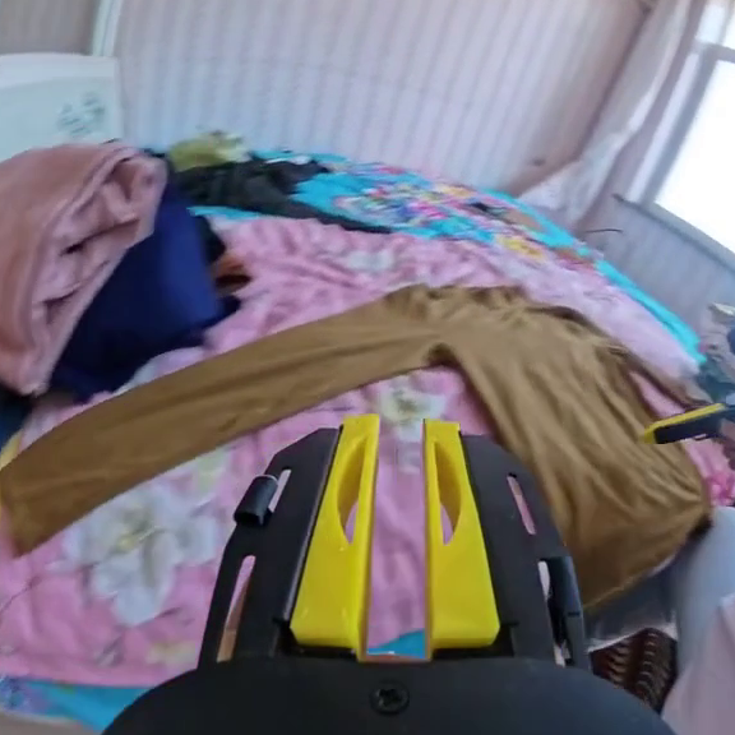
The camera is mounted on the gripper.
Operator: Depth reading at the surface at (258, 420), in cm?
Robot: 42.6
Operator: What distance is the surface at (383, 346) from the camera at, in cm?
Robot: 58.1
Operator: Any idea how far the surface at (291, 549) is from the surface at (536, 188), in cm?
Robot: 268.4
